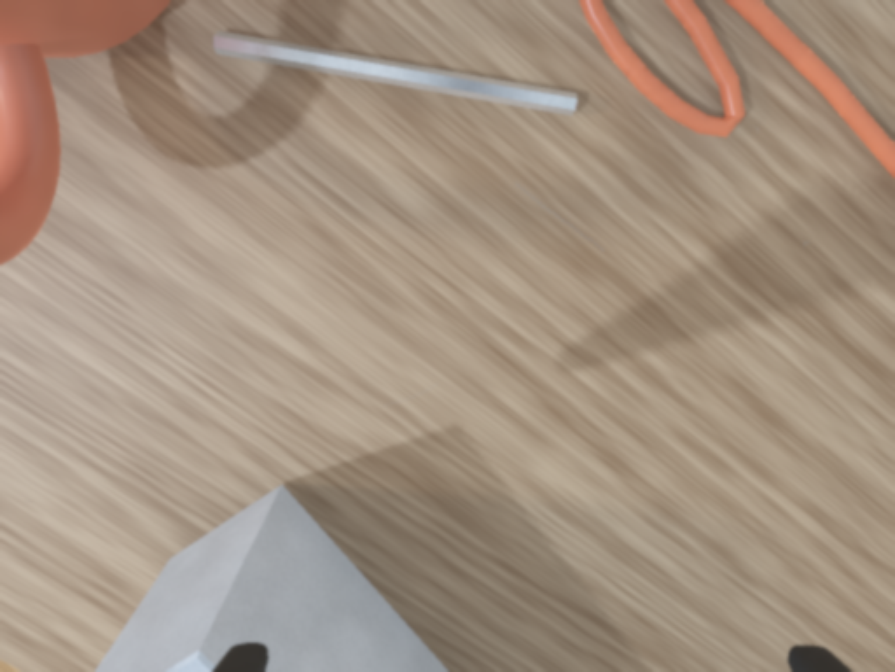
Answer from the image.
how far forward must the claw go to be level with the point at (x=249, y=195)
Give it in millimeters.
68 millimeters
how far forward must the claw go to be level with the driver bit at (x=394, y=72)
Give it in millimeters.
63 millimeters
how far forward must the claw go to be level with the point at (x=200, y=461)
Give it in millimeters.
70 millimeters
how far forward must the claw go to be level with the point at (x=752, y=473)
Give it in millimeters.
68 millimeters
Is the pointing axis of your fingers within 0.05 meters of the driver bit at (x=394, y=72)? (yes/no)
no
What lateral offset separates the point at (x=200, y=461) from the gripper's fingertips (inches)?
3.0 inches left
